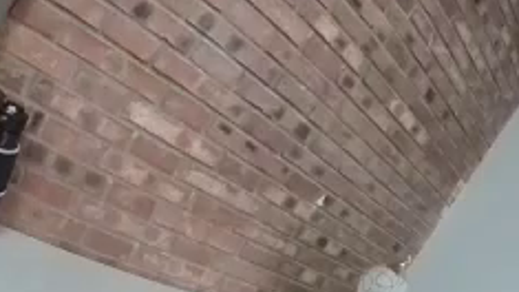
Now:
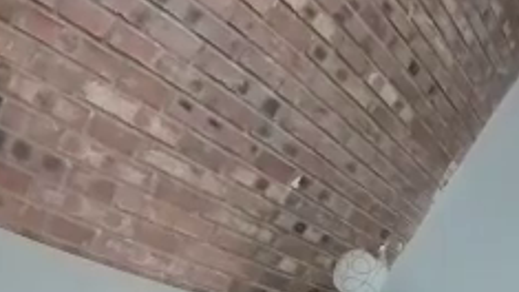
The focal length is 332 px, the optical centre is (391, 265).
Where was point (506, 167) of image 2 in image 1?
[511, 187]
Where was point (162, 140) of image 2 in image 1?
[201, 161]
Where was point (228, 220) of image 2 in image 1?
[258, 235]
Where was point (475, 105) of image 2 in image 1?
[483, 128]
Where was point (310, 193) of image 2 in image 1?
[333, 211]
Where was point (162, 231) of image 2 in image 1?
[196, 245]
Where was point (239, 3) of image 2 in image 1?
[277, 33]
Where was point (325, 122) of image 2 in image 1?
[350, 146]
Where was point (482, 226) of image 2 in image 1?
[488, 242]
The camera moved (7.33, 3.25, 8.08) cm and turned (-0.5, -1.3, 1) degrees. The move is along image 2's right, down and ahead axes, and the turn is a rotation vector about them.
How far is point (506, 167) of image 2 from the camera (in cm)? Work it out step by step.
Match in image 1: (511, 187)
Lens distortion: too large to triangulate
Estimated depth: about 115.2 cm
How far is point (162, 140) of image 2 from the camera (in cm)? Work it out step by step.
Match in image 1: (201, 161)
Lens distortion: too large to triangulate
Estimated depth: about 61.9 cm
